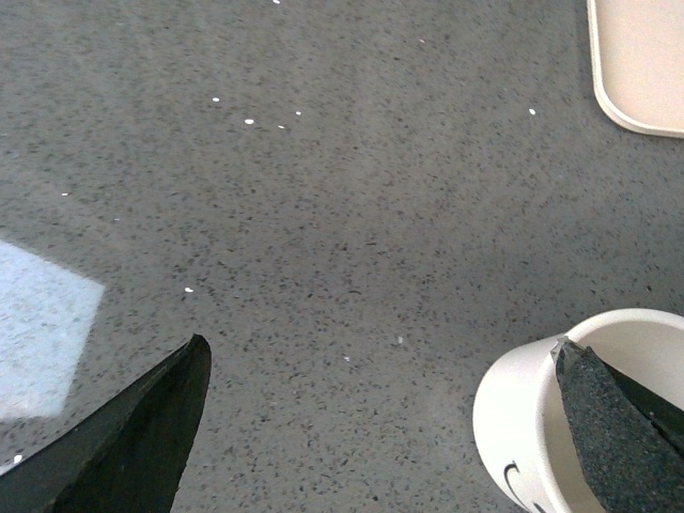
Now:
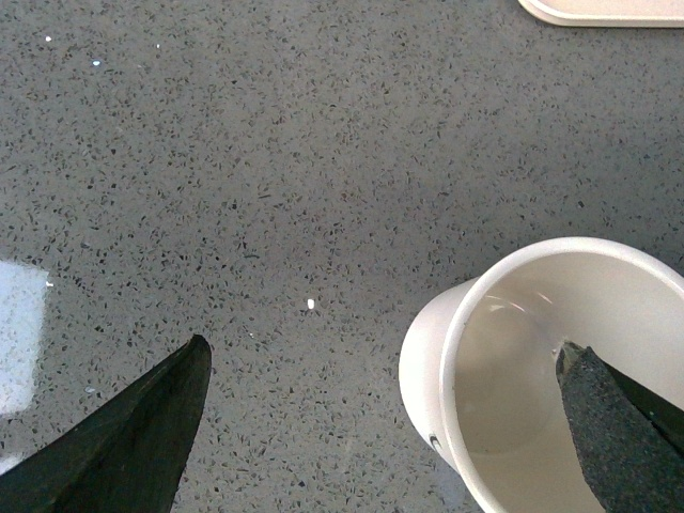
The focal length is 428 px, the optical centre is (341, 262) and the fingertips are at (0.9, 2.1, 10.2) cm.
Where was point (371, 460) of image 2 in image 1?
[439, 488]
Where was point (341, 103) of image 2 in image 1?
[442, 175]
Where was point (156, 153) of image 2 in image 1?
[286, 197]
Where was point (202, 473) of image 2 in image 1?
[291, 472]
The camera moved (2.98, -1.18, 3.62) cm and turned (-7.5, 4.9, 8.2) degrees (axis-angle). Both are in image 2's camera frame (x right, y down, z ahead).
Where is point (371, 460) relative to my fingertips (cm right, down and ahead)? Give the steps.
In image 1: (439, 488)
Lens distortion: small
With the camera's turn undone = (439, 488) rotated by (7.5, -4.9, -8.2) degrees = (422, 405)
Disparity in y = 405 − 460 = -55 px
Pixels from centre = 405 − 262 = 143 px
Depth = (focal length × move down − pixels from centre × move ahead) / disparity = (428 × (-1.18) − 143 × 3.62) / (-55) = (-505.04 − 517.66) / (-55) = -1022.7 / (-55) = 18.6 cm
Right of the camera = (x − centre x) × depth / focal length = (371 − 341) × 18.6 / 428 = 1.3 cm
Down from the camera = (y − centre y) × depth / focal length = (460 − 262) × 18.6 / 428 = 8.6 cm
Offset = (right, down, depth) − fingertips = (1.3, 8.6, 18.6) − (0.9, 2.1, 10.2) = (0.4, 6.5, 8.4) cm
Between the fingers? no
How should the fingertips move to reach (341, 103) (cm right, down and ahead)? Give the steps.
In image 1: (442, 175)
Lens distortion: small
With the camera's turn undone = (442, 175) rotated by (7.5, -4.9, -8.2) degrees = (389, 105)
Disparity in x = 389 − 341 = 48 px
Pixels from centre = 389 − 341 = 48 px
Depth = (focal length × move right − pixels from centre × move ahead) / disparity = (428 × 2.98 − 48 × 3.62) / 48 = (1275.44 − 173.76) / 48 = 1101.68 / 48 = 23.0 cm
Right of the camera = (x − centre x) × depth / focal length = (341 − 341) × 23.0 / 428 = 0.0 cm
Down from the camera = (y − centre y) × depth / focal length = (103 − 262) × 23.0 / 428 = -8.5 cm
Offset = (right, down, depth) − fingertips = (0.0, -8.5, 23.0) − (0.9, 2.1, 10.2) = (-0.9, -10.6, 12.8) cm
Between the fingers? no
